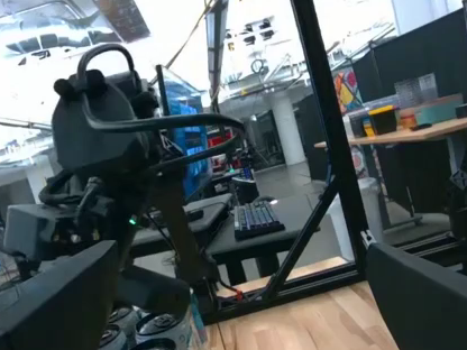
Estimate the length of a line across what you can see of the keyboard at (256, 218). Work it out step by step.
Real size ≈ 14.3 cm
Edges: (235, 224), (275, 214)
Size in the image = sqrt((275 - 235)^2 + (224 - 214)^2) = 41 px
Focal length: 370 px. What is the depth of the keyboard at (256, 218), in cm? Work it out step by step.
Depth = focal length * real size / size in the image = 370 * 14.3 / 41 = 129.0 cm
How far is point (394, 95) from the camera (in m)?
3.484
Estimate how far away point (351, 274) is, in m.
0.804
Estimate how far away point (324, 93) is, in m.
0.759
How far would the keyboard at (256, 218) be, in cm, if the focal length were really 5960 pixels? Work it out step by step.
Depth = focal length * real size / size in the image = 5960 * 14.3 / 41 = 2078.7 cm
